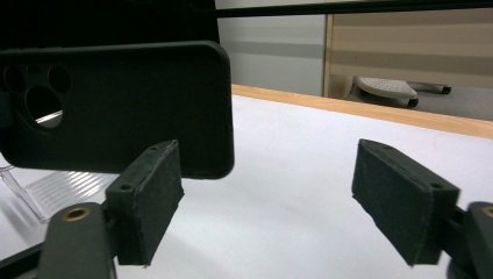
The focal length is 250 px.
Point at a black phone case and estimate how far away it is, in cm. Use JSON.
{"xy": [141, 95], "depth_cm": 14.6}
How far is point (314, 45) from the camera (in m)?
1.371
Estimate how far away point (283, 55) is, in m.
1.497
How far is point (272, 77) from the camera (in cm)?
161.8
